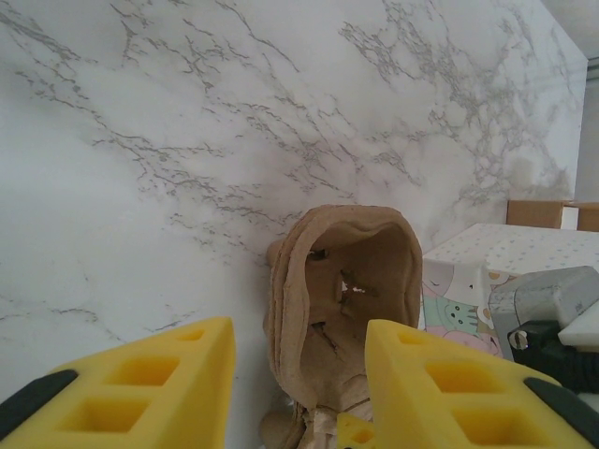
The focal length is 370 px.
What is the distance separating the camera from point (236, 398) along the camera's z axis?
213 millimetres

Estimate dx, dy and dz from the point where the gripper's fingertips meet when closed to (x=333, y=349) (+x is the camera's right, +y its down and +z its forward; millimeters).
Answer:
(20, 45, 120)

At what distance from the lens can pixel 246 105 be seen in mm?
205

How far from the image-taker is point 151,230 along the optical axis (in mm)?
177

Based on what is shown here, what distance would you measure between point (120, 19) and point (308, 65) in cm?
11.0

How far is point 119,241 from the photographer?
168 mm

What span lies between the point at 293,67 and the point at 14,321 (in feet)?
0.626

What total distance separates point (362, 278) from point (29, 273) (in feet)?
0.578

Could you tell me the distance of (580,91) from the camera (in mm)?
577

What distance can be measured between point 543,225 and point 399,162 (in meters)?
0.223

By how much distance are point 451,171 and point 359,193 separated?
5.14 inches

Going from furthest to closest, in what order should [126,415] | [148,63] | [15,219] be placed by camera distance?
[148,63] > [15,219] > [126,415]

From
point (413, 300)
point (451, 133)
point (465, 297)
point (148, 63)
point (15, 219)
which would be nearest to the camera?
point (15, 219)

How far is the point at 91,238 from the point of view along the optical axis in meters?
0.161

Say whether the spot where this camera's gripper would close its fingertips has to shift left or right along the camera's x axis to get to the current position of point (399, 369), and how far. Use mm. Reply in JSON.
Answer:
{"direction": "right", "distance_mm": 18}

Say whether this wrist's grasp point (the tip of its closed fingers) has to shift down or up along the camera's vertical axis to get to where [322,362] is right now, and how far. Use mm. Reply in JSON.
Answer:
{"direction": "down", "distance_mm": 48}

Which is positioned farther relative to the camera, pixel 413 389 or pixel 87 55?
pixel 87 55

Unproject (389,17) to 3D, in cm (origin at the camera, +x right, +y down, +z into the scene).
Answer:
(7.0, -15.7, 27.7)

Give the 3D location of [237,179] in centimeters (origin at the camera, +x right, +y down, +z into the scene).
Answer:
(-3.4, -2.4, 20.4)

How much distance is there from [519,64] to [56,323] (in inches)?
20.13

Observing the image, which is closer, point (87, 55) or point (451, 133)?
point (87, 55)

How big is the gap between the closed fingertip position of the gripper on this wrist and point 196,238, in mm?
113

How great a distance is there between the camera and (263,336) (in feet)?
0.729

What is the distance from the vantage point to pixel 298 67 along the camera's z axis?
0.225m

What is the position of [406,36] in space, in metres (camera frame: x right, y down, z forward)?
(0.087, -0.149, 0.291)

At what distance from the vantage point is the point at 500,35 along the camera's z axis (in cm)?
39.3

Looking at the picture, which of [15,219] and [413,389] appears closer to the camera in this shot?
[413,389]
